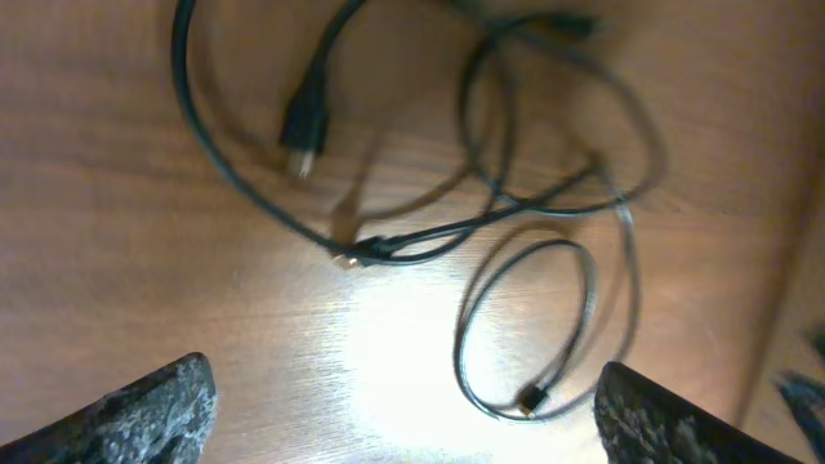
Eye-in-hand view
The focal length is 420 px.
How far must the fingertips go to be at the black plug near 302,130 (centimeters)? Roughly is fine.
Answer: 17
